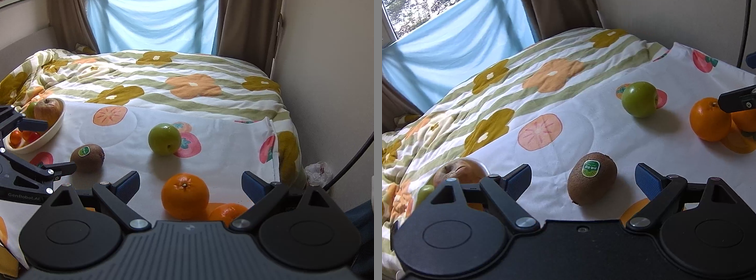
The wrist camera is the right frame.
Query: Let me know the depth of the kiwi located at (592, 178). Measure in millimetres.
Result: 196
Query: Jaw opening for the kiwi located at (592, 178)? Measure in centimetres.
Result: 4.7
